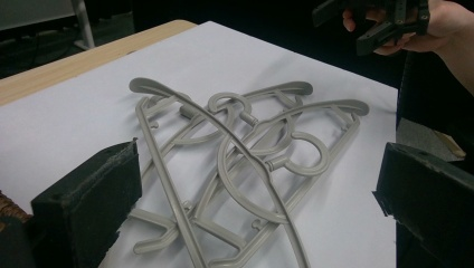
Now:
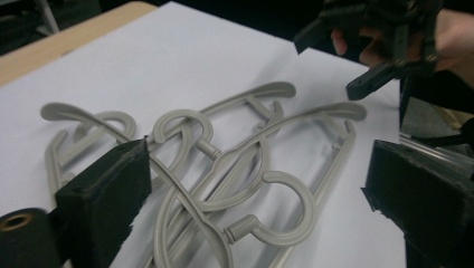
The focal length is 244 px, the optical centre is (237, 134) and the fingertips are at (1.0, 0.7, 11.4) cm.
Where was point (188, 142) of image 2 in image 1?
[232, 115]
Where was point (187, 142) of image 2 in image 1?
[231, 115]
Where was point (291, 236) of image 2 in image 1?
[313, 169]
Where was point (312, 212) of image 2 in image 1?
[328, 157]
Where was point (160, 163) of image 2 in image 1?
[216, 122]
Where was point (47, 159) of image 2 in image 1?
[137, 112]
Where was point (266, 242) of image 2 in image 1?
[295, 173]
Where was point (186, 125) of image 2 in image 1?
[230, 105]
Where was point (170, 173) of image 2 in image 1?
[226, 126]
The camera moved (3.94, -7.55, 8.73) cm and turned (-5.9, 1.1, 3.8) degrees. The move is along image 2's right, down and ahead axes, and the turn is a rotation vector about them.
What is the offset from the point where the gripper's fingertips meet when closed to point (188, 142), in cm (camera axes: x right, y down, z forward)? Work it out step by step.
In image 1: (232, 115)
Lens distortion: small
Without the rotation = (232, 115) rotated by (5.9, -1.1, -3.8) degrees = (225, 90)
Disparity in y = 90 − 142 = -52 px
Pixels from centre = 90 − 134 = -44 px
Depth = (focal length × move down − pixels from centre × move ahead) ÷ disparity = (244 × (-7.55) − (-44) × 8.73) ÷ (-52) = (-1842.2 − (-384.12)) ÷ (-52) = -1458.08 ÷ (-52) = 28.0 cm
Right of the camera = (x − centre x) × depth ÷ focal length = (188 − 237) × 28.0 ÷ 244 = -5.6 cm
Down from the camera = (y − centre y) × depth ÷ focal length = (142 − 134) × 28.0 ÷ 244 = 0.9 cm
Offset = (right, down, depth) − fingertips = (-5.6, 0.9, 28.0) − (1.0, 0.7, 11.4) = (-6.6, 0.2, 16.6) cm
Between the fingers? no
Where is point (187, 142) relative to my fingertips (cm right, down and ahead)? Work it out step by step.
In image 1: (231, 115)
Lens distortion: small
Without the rotation = (231, 115) rotated by (5.9, -1.1, -3.8) degrees = (224, 90)
Disparity in y = 90 − 142 = -52 px
Pixels from centre = 90 − 134 = -44 px
Depth = (focal length × move down − pixels from centre × move ahead) ÷ disparity = (244 × (-7.55) − (-44) × 8.73) ÷ (-52) = (-1842.2 − (-384.12)) ÷ (-52) = -1458.08 ÷ (-52) = 28.0 cm
Right of the camera = (x − centre x) × depth ÷ focal length = (187 − 237) × 28.0 ÷ 244 = -5.7 cm
Down from the camera = (y − centre y) × depth ÷ focal length = (142 − 134) × 28.0 ÷ 244 = 0.9 cm
Offset = (right, down, depth) − fingertips = (-5.7, 0.9, 28.0) − (1.0, 0.7, 11.4) = (-6.7, 0.2, 16.6) cm
Between the fingers? no
